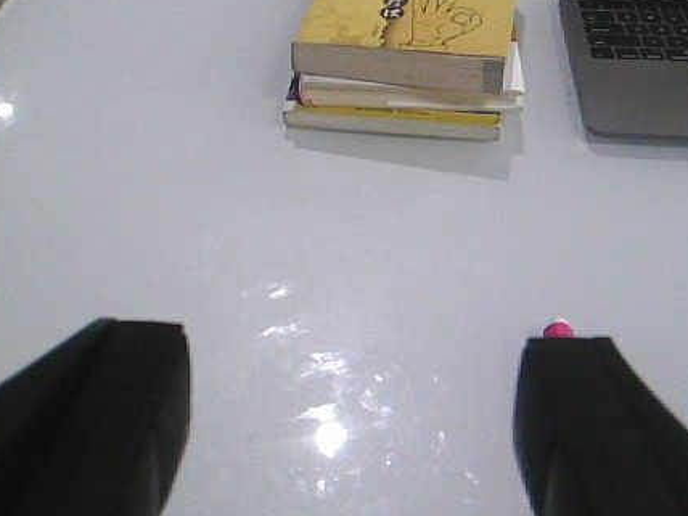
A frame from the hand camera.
* **shallower of pixel column 539, row 161 and pixel column 174, row 497:** pixel column 174, row 497
* **nearer to lens (pixel column 489, row 286 / pixel column 611, row 426):** pixel column 611, row 426
* **pixel column 364, row 134 range from camera:** 55.7 centimeters
